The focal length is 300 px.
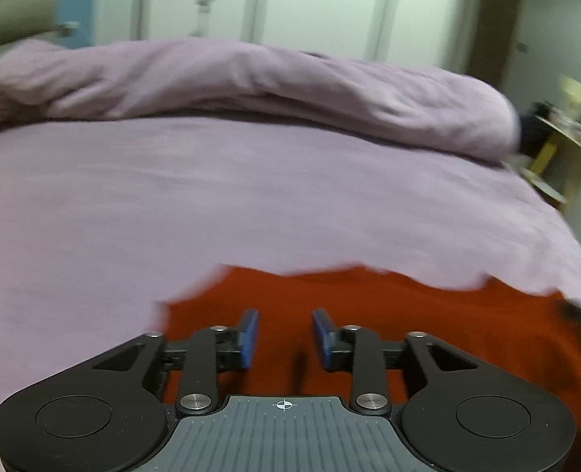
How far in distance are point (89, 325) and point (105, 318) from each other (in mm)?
16

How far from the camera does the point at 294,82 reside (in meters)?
0.563

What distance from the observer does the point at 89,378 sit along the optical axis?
0.058m

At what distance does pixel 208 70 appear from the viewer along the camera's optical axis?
1.797ft

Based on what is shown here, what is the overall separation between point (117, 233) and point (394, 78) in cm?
69.0

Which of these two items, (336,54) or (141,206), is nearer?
(141,206)

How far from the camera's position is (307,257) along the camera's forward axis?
11.36 inches

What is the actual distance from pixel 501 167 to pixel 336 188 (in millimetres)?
608

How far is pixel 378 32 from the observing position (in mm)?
1488

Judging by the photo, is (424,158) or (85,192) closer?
(85,192)

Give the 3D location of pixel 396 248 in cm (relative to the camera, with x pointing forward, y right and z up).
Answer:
(31.9, 11.8, -1.3)

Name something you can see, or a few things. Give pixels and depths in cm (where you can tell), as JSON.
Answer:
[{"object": "bedside shelf", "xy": [558, 147]}, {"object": "red garment", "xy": [422, 311]}, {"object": "lilac bed sheet", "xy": [162, 203], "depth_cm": 32.9}, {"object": "rolled lilac duvet", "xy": [261, 83], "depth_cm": 56.6}]

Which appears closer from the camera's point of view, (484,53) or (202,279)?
(202,279)

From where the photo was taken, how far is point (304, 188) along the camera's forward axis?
395 millimetres

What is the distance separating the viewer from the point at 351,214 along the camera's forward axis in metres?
0.362

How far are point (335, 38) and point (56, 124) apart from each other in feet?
5.354

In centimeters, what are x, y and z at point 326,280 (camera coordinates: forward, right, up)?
(24.6, 3.0, -3.7)

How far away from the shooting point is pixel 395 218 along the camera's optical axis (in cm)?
36.9
